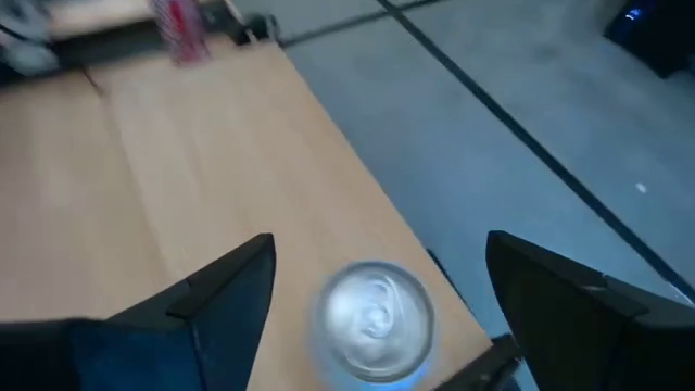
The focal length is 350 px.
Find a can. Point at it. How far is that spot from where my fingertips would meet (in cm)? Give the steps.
Where the fingertips would meet: at (380, 256), depth ≈ 10.9 cm
Can: at (373, 338), depth ≈ 15.1 cm
Ahead = object depth − fingertip depth = 15.1 − 10.9 = 4.2 cm
Right of the fingertips ≈ 0.1 cm
Down from the fingertips ≈ 4.2 cm
Total distance = √(ahead² + right² + down²) = √(4.2² + 0.1² + 4.2²) = 5.9 cm
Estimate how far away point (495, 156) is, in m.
1.526
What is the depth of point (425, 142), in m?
1.529
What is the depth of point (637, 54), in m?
1.981
